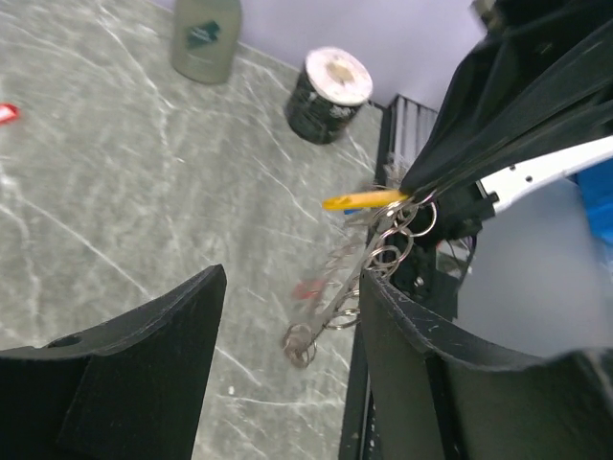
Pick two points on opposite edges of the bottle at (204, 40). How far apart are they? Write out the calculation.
Real span: about 8.7 cm
Opposite edges: (172, 37), (237, 43)
Apparent span = sqrt((237 - 172)^2 + (43 - 37)^2) = 65 px
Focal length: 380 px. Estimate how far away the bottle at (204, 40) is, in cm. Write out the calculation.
Depth = focal length * real span / apparent span = 380 * 8.7 / 65 = 50.9 cm
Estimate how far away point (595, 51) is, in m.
0.128
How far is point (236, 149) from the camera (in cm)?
52.8
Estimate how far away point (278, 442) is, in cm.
39.3
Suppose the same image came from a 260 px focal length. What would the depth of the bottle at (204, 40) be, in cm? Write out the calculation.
Depth = focal length * real span / apparent span = 260 * 8.7 / 65 = 34.8 cm
